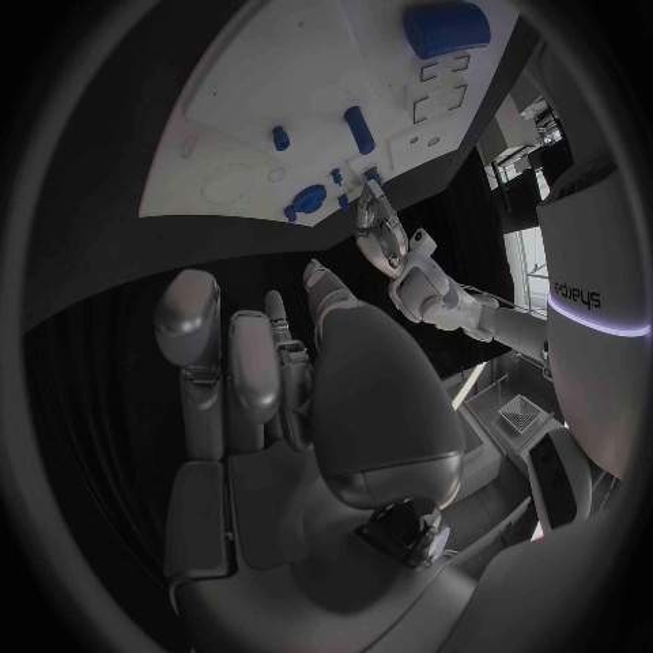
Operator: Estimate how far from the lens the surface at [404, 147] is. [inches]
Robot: 9 inches
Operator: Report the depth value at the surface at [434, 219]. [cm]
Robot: 118 centimeters
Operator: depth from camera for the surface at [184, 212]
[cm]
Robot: 16 centimeters
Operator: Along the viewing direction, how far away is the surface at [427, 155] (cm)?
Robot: 26 centimeters
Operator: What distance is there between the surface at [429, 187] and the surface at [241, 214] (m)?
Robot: 0.59 meters
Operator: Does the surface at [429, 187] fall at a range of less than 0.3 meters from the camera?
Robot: no
